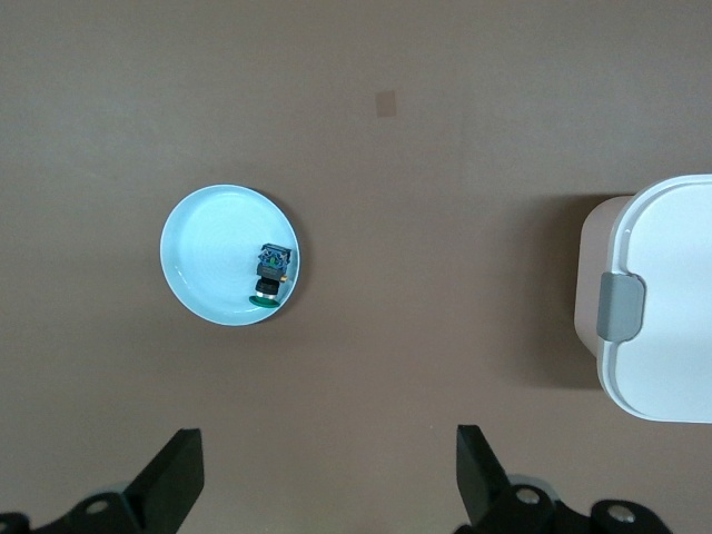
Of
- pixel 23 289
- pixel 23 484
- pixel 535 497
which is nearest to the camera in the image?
pixel 535 497

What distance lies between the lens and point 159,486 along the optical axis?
0.387 feet

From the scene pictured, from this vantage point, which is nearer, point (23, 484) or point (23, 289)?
point (23, 289)

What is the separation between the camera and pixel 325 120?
532mm

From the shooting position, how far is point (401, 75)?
0.516m

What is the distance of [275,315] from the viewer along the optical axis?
23.09 inches

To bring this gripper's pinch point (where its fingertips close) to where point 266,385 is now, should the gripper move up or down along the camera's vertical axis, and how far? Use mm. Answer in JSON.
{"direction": "down", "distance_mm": 98}

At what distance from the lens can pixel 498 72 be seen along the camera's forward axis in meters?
0.507

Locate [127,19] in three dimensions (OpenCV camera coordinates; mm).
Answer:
(-286, -311, 527)

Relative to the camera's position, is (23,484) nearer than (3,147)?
No

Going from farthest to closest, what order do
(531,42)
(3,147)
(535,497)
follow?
(3,147) > (531,42) > (535,497)

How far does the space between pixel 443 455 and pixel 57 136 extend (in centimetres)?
67.9

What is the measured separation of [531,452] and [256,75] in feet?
2.032

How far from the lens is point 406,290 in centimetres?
56.7

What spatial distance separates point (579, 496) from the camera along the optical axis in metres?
0.605

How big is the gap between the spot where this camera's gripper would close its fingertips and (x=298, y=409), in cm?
47.3

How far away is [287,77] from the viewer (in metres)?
0.526

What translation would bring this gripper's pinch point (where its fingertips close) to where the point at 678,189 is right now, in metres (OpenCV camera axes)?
(0.288, -0.134, 0.208)

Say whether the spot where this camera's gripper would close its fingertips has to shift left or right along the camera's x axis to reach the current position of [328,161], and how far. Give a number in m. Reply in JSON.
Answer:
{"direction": "left", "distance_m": 0.028}

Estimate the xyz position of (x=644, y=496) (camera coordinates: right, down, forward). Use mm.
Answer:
(398, 314, 597)

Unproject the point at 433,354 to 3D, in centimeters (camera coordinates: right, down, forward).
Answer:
(9.9, 11.1, 58.1)

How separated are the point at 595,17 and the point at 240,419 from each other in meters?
0.685

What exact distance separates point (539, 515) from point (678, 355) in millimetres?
403

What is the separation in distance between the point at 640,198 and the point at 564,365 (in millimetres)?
269

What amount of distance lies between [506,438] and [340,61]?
0.542m

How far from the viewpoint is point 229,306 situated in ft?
1.923

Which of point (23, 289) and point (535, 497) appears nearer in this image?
point (535, 497)
